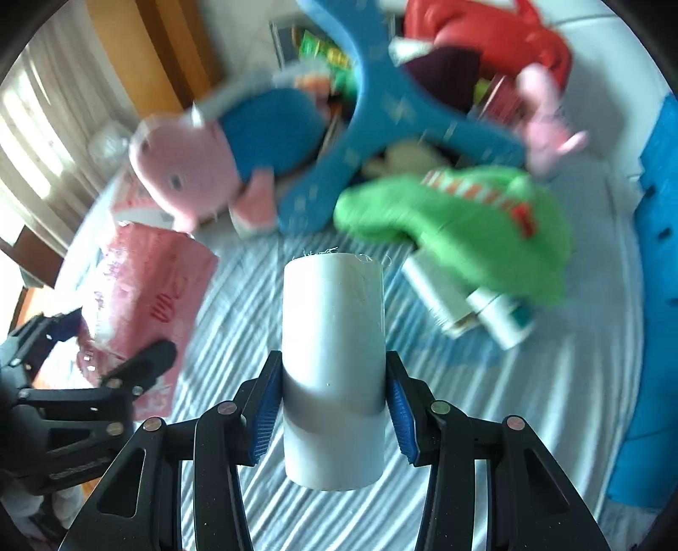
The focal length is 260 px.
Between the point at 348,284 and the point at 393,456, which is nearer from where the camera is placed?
the point at 348,284

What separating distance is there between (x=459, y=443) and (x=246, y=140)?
26.6cm

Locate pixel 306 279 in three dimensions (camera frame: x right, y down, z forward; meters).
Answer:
(-0.011, -0.004, 0.101)

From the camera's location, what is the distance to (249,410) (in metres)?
0.073

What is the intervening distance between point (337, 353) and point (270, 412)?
0.110ft

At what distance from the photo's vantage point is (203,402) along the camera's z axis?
0.191 meters

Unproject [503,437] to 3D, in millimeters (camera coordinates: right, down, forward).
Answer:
(50, 44, 56)

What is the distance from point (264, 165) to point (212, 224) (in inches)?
4.00

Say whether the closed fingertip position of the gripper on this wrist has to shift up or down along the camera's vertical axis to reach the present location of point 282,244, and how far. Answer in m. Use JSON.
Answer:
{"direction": "up", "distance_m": 0.080}

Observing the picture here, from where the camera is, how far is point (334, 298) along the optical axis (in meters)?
0.097

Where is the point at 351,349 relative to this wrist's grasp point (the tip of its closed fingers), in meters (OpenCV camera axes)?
(0.005, -0.014, -0.035)

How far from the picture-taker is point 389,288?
217mm

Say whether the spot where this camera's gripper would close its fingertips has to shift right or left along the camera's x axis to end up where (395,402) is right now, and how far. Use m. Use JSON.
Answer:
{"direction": "right", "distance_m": 0.023}

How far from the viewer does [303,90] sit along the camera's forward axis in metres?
0.205

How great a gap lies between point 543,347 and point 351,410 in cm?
20.5

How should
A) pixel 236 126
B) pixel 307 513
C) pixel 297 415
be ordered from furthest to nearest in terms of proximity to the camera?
pixel 236 126 > pixel 307 513 > pixel 297 415

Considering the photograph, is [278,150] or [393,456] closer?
[393,456]

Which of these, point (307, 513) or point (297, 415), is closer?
point (297, 415)

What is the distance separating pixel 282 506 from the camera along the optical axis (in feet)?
0.494

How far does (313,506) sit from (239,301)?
19.0 cm

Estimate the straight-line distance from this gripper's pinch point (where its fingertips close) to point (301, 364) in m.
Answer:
0.037

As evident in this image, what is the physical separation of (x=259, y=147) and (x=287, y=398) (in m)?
0.220

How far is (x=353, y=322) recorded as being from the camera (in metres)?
0.096

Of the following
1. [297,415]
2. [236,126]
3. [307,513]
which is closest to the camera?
[297,415]

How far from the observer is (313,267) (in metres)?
0.101

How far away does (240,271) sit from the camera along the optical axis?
9.63 inches

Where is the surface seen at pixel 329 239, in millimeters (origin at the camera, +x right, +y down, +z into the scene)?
(-5, -47, 242)
